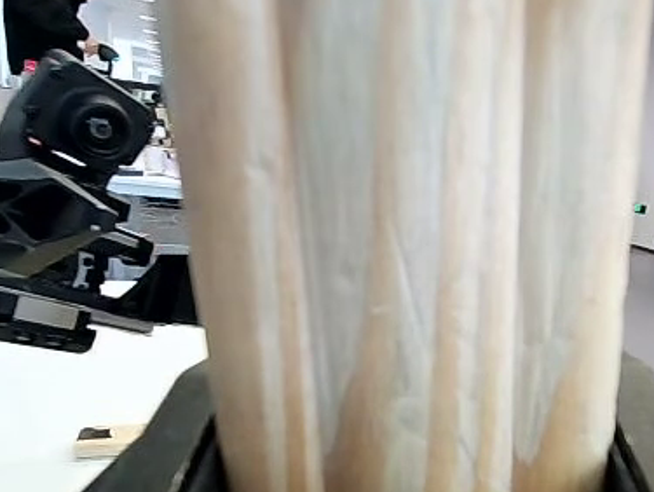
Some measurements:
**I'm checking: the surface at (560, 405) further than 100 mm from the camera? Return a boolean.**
false

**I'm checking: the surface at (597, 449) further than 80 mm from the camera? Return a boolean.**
false

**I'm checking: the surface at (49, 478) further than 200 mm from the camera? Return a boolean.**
true

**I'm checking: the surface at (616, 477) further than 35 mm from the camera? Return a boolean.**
true

